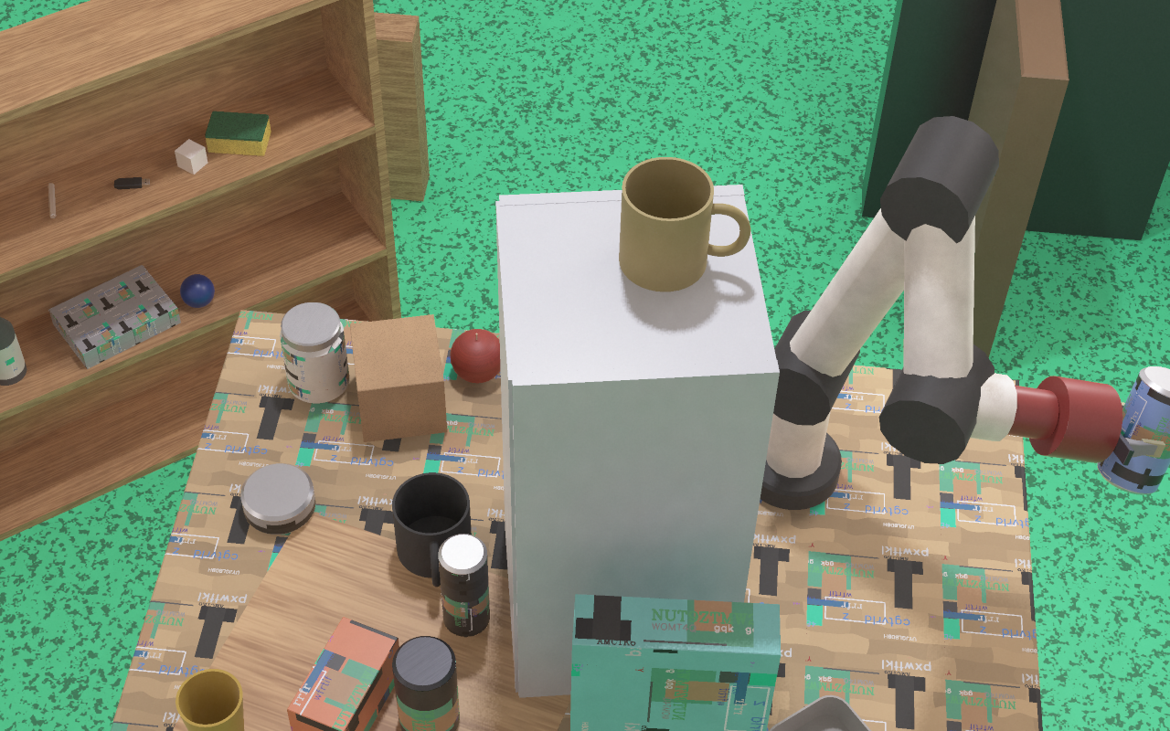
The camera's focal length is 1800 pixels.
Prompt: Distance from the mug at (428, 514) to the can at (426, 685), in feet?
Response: 1.0 feet.

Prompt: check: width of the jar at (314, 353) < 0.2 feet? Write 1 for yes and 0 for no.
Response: 0

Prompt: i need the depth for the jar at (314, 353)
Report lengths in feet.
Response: 7.1 feet.

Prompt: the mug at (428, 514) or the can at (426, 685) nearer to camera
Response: The can.

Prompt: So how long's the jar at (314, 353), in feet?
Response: 0.4 feet.

